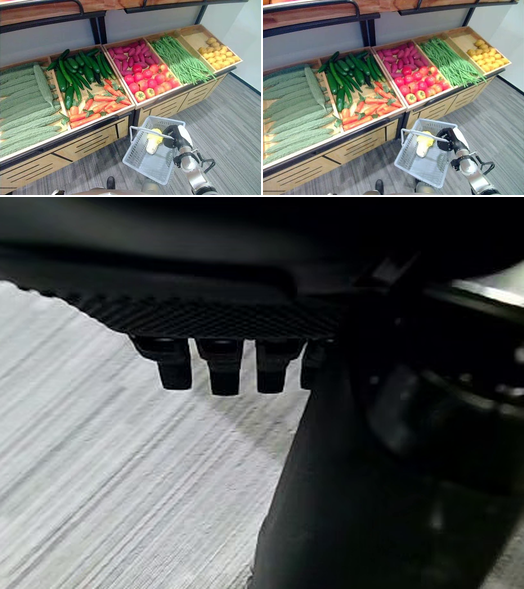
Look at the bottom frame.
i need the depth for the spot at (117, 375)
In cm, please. 77.2 cm from the camera.
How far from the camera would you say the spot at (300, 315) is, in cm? I'd say 7.0 cm.
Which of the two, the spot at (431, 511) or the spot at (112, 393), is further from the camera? My answer is the spot at (112, 393).
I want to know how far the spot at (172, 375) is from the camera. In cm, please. That's 15.3 cm.
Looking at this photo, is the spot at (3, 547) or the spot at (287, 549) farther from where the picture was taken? It would be the spot at (3, 547).
